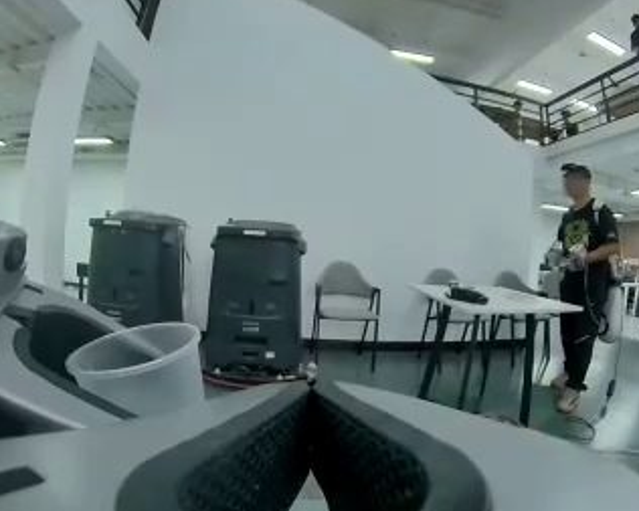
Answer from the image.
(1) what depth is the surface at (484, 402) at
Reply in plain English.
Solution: The surface at (484, 402) appears at a camera distance of 5.8 ft.
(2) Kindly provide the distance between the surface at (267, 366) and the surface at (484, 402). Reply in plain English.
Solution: The actual distance between the surface at (267, 366) and the surface at (484, 402) is close to 4.6 ft.
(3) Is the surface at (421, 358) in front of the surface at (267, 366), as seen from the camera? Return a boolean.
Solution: false
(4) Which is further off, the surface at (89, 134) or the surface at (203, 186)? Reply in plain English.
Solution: Of the surface at (89, 134) and the surface at (203, 186), the one sitting further away is the surface at (89, 134).
